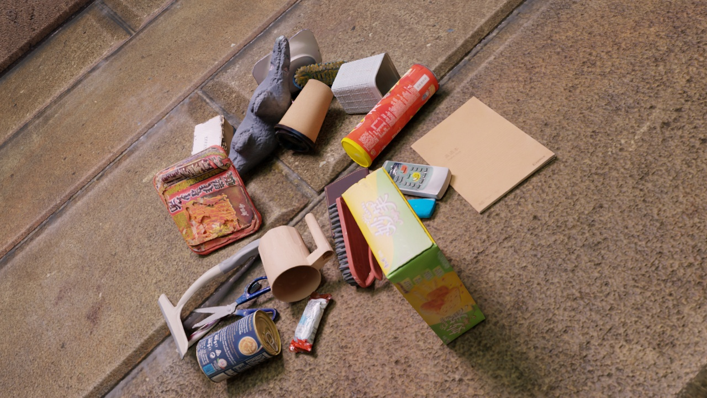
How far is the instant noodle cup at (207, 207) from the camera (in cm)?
99.8
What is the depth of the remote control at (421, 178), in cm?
87.8
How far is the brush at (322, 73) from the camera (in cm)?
112.5
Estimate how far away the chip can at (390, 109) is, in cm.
96.4
